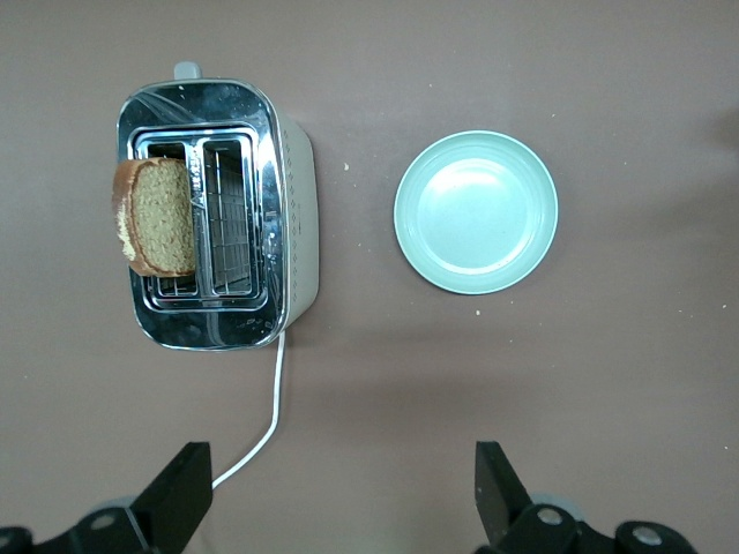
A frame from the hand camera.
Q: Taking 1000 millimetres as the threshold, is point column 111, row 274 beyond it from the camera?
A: Nope
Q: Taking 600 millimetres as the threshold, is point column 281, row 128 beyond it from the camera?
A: Nope
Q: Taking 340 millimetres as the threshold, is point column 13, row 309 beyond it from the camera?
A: Yep
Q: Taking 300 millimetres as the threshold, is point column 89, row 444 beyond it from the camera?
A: Yep
